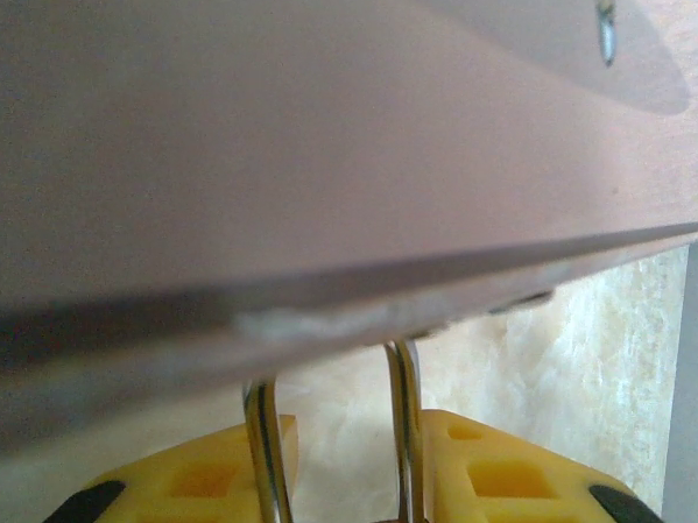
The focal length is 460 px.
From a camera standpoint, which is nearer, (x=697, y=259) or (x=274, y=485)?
(x=274, y=485)

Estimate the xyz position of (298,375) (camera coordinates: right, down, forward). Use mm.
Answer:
(-13, 31, 124)

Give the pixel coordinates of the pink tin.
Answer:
(335, 153)

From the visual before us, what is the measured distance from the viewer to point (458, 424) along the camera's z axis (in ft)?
0.268

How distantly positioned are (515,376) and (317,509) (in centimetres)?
12.4

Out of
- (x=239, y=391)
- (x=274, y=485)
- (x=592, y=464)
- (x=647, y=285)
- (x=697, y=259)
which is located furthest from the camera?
(x=697, y=259)

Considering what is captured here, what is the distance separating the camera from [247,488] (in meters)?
0.062

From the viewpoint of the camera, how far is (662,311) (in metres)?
0.426

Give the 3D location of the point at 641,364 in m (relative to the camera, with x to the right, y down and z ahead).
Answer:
(0.243, 0.085, 0.376)

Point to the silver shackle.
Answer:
(402, 432)

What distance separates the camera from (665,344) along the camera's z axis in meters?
0.440

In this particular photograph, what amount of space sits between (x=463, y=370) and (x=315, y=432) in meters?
0.077

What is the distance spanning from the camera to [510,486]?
0.072 metres

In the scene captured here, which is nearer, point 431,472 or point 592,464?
point 431,472

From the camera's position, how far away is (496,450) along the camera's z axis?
0.237ft

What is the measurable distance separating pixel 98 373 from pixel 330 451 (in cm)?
6.9

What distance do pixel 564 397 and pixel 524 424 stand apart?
51mm

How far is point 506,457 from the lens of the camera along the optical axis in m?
0.071

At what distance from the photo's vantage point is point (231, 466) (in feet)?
0.235
